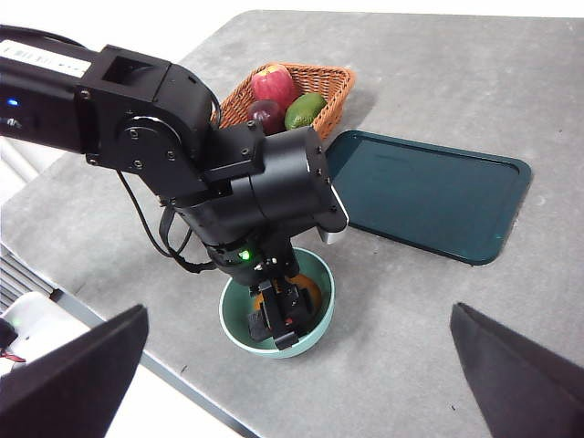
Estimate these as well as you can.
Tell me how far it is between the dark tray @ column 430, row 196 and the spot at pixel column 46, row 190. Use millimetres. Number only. 658
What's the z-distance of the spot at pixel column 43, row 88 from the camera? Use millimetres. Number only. 222
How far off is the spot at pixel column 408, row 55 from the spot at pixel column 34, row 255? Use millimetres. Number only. 700
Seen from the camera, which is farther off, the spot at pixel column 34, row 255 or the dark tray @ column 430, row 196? spot at pixel column 34, row 255
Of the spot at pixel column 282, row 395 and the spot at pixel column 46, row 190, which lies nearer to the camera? spot at pixel column 282, row 395
